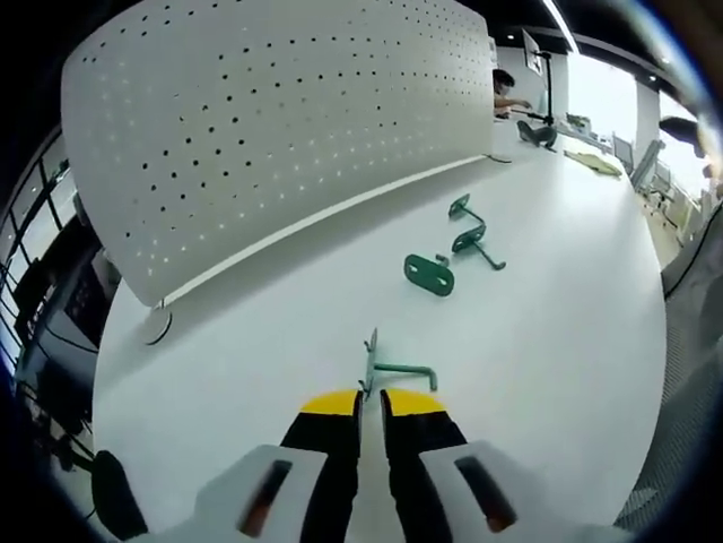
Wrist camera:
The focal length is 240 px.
### How long is the green mounting plate at (427, 274) please in cm?
roughly 4.3 cm

